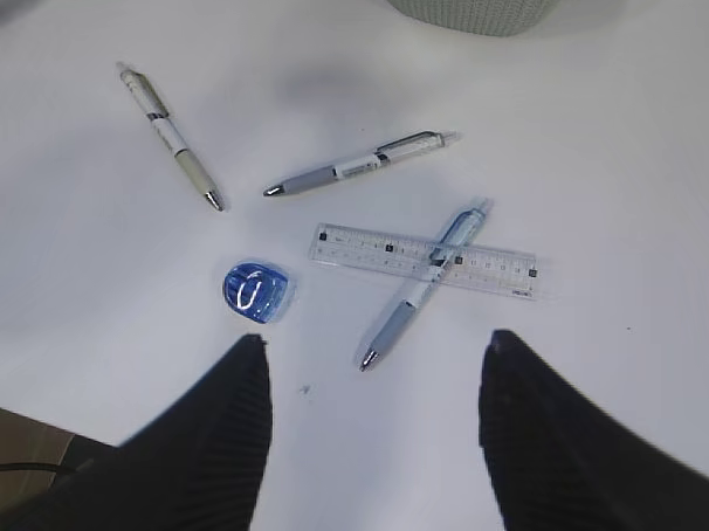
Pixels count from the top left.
[request] Nudging the blue pencil sharpener near (x=259, y=291) sideways with fingers on its left side in the camera's view: toward the gripper or away from the gripper?
[reply] Toward the gripper
[request] Suppose the picture is mirrored left-to-right. Is the blue pencil sharpener near (x=259, y=291) then to the right or left of the ruler near (x=506, y=273)?
[reply] Right
[request] Is it untrue that the ruler near (x=506, y=273) is not right of the grey pen near (x=136, y=81)?
[reply] Yes
